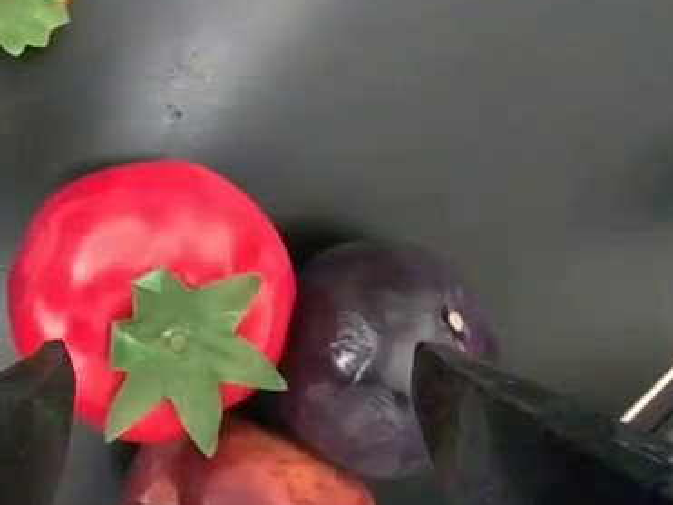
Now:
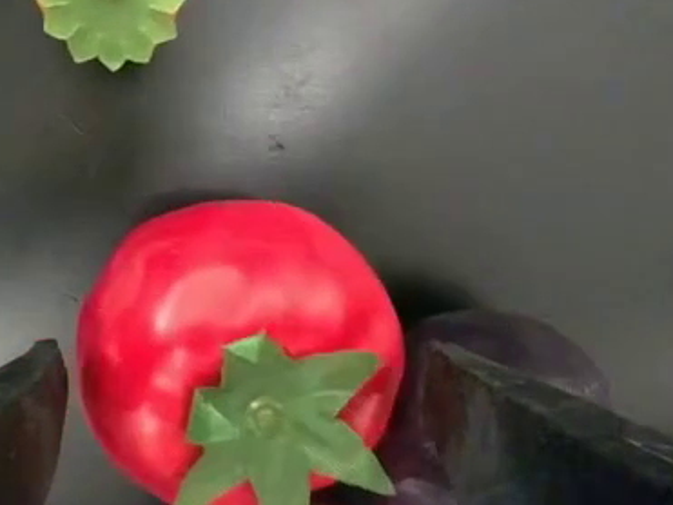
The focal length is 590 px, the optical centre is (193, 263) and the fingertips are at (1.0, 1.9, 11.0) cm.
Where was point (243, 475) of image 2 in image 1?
[163, 393]
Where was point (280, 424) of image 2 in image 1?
[190, 346]
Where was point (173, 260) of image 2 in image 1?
[83, 217]
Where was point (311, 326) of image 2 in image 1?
[206, 259]
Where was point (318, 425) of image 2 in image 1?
[221, 343]
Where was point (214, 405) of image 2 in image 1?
[130, 334]
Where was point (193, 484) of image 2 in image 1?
[120, 405]
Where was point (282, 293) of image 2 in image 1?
[180, 235]
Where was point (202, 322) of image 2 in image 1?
[113, 266]
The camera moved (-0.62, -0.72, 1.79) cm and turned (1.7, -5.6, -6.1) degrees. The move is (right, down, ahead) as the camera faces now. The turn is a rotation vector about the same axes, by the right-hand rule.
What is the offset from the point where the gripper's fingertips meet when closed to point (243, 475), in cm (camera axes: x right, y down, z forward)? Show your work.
Match in image 1: (163, 393)
Lens distortion: small
Without the rotation = (163, 393) rotated by (-1.7, 5.6, 6.1) degrees = (206, 410)
Disparity in y = 410 - 475 = -65 px
Pixels from centre = 410 - 263 = 147 px
Depth = (focal length * move down - pixels from centre * move ahead) / disparity = (590 * (-0.72) - 147 * 1.79) / (-65) = (-424.8 - 263.13) / (-65) = -687.93 / (-65) = 10.6 cm
Right of the camera = (x - centre x) * depth / focal length = (243 - 193) * 10.6 / 590 = 0.9 cm
Down from the camera = (y - centre y) * depth / focal length = (475 - 263) * 10.6 / 590 = 3.8 cm
Offset = (right, down, depth) - fingertips = (0.9, 3.8, 10.6) - (1.0, 1.9, 11.0) = (-0.1, 1.9, -0.4) cm
Would the fingertips close on that exact spot? maybe
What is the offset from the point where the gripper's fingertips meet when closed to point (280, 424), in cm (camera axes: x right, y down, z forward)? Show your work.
Match in image 1: (190, 346)
Lens distortion: small
Without the rotation = (190, 346) rotated by (-1.7, 5.6, 6.1) degrees = (238, 367)
Disparity in y = 367 - 424 = -57 px
Pixels from centre = 367 - 263 = 104 px
Depth = (focal length * move down - pixels from centre * move ahead) / disparity = (590 * (-0.72) - 104 * 1.79) / (-57) = (-424.8 - 186.16) / (-57) = -610.96 / (-57) = 10.7 cm
Right of the camera = (x - centre x) * depth / focal length = (280 - 193) * 10.7 / 590 = 1.6 cm
Down from the camera = (y - centre y) * depth / focal length = (424 - 263) * 10.7 / 590 = 2.9 cm
Offset = (right, down, depth) - fingertips = (1.6, 2.9, 10.7) - (1.0, 1.9, 11.0) = (0.6, 1.0, -0.3) cm
Would the fingertips close on that exact spot? yes
